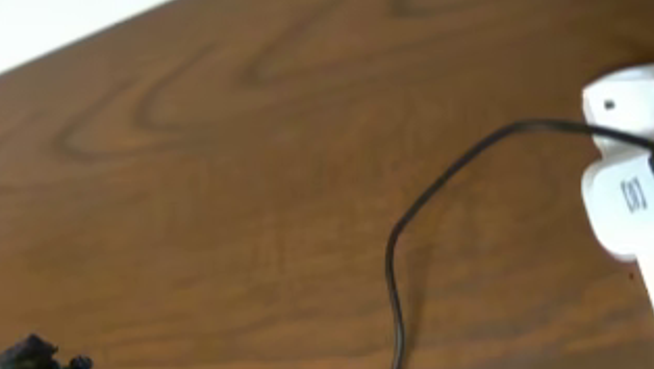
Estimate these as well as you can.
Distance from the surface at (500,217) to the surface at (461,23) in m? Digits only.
0.142
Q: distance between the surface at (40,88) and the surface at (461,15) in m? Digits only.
0.410
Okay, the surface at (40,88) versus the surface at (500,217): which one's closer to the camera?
surface at (500,217)
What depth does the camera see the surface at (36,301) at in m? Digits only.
0.576
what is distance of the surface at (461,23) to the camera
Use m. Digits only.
0.461
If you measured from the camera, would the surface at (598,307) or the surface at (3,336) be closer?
surface at (598,307)
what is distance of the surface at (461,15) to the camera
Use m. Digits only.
0.464
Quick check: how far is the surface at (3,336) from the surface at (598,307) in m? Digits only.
0.468
